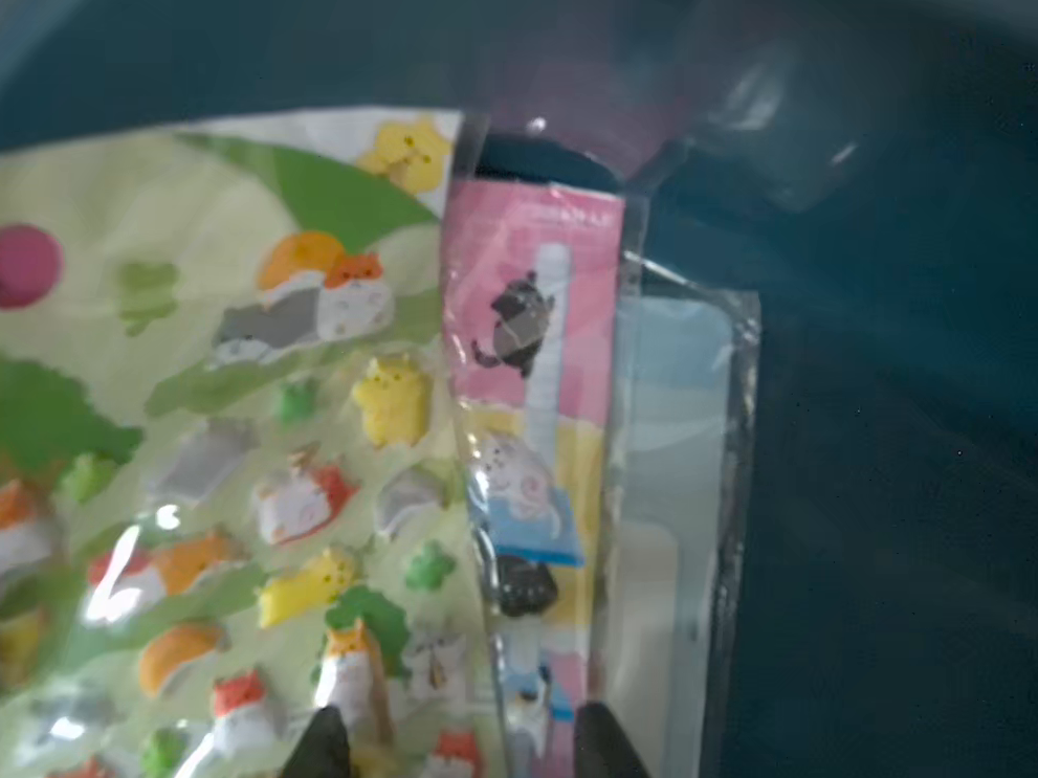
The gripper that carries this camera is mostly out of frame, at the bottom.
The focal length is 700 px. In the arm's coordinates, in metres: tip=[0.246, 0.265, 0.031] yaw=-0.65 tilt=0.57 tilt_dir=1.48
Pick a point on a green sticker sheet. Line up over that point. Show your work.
Green sticker sheet: at (49, 393)
Where the gripper would land: (470, 747)
Error right in the picture ≈ -0.036 m
Error up in the picture ≈ 0.046 m
Picture right, in the arm's axes = (cos(yaw), sin(yaw)) = (cos(-0.65), sin(-0.65)) = (0.796, -0.605)
Picture up, in the arm's axes = (-sin(yaw), cos(yaw)) = (0.605, 0.796)
Move = error right · picture right + error up · picture up = -0.036 · (0.796, -0.605) + 0.046 · (0.605, 0.796) = (-0.001, 0.058) m
New position = tip + move = (0.246, 0.265) + (-0.001, 0.058) = (0.245, 0.323) m
Length of the move = √((-0.001)² + 0.058²) = 0.058 m
Lined up before the move (within 0.02 m)? 0.058 ≥ 0.02, so no
